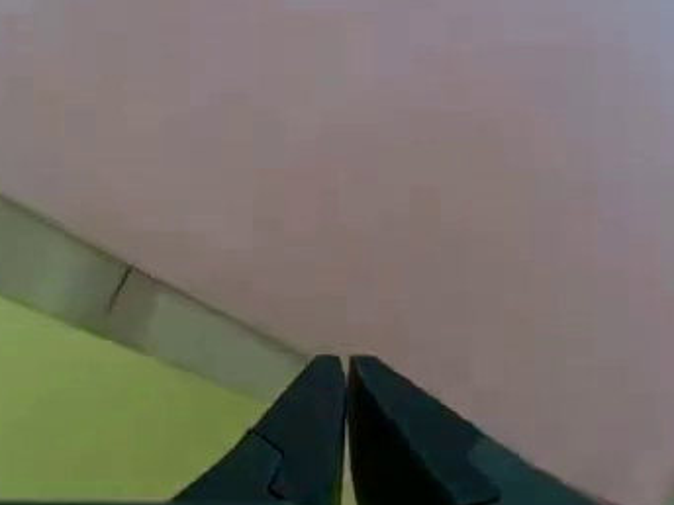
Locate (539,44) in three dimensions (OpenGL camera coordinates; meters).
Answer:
(0.046, 0.048, -0.151)

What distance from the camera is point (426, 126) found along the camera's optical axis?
0.14m

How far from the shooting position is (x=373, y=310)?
0.14 metres

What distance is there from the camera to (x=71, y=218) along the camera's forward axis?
138 millimetres

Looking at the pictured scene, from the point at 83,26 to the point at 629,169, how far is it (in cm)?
13.0

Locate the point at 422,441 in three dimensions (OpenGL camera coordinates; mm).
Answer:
(10, -22, -73)

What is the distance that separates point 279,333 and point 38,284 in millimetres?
54

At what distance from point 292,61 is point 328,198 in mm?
35

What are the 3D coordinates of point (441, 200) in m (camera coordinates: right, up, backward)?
(0.022, 0.011, -0.141)

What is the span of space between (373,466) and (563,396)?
62 millimetres

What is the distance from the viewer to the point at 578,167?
14.3 centimetres

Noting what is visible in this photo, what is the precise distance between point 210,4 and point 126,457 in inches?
4.15

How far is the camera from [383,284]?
5.35 inches

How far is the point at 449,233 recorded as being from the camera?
139 millimetres

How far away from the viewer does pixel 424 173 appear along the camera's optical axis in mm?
143

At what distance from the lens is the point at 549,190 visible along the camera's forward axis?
142mm

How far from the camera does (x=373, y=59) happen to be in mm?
150

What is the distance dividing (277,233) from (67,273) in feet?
0.15
